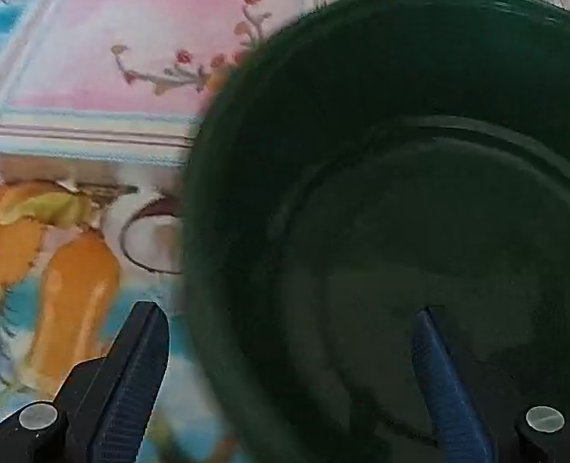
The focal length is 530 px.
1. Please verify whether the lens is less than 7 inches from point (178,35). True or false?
false
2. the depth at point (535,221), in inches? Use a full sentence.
The estimated depth of point (535,221) from the camera is 7.0 inches.
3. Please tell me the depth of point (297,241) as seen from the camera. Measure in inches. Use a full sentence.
From the lens, point (297,241) is about 6.7 inches away.
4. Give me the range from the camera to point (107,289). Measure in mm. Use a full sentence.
Relative to the camera, point (107,289) sits at a depth of 168 millimeters.
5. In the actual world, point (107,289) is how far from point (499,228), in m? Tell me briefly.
Straight-line distance, point (107,289) to point (499,228): 0.136 meters.
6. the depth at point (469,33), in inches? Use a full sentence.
In camera coordinates, point (469,33) has a depth of 6.4 inches.
